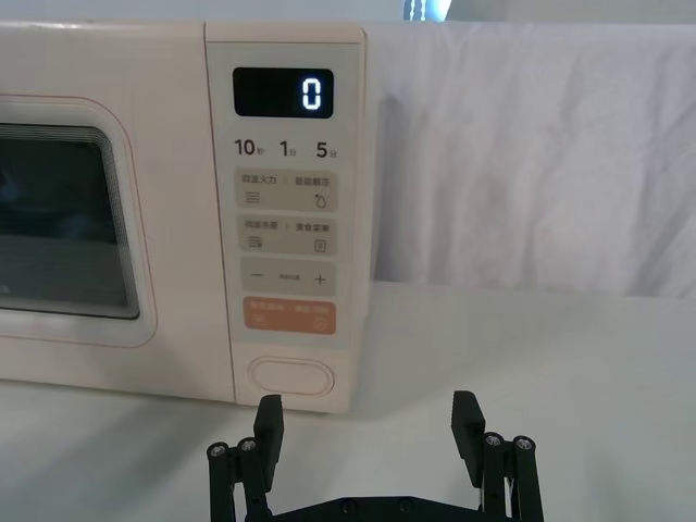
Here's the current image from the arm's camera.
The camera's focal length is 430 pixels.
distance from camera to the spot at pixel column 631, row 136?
52.0 cm
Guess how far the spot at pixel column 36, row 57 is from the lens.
22.7 cm
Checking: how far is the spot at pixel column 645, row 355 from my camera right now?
39.8 cm
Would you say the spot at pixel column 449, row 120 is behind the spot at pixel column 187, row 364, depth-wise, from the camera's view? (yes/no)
Yes
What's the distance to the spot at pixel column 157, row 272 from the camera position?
27.0 cm
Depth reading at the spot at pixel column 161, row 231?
25.9 cm
